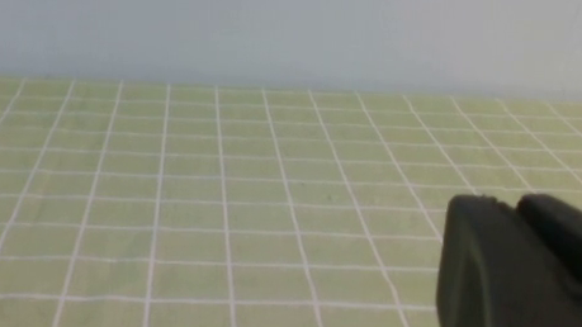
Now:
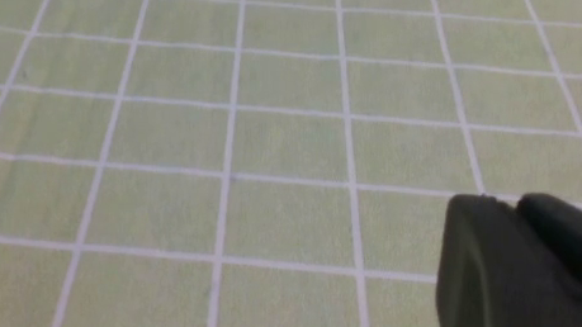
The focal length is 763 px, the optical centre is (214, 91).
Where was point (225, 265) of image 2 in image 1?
out of view
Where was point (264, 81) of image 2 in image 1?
out of view
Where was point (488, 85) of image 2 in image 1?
out of view
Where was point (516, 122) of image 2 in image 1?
out of view
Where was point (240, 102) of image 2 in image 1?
out of view
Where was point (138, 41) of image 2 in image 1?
out of view
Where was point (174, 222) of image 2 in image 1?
out of view
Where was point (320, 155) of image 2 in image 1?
out of view
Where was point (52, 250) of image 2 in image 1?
out of view
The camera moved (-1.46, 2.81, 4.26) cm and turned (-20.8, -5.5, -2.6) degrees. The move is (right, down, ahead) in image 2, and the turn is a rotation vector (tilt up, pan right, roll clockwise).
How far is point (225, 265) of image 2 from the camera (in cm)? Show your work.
In image 1: out of view, so can't triangulate
Estimated depth ≈ 27.9 cm
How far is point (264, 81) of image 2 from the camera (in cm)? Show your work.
In image 1: out of view, so can't triangulate
Estimated depth ≈ 36.1 cm
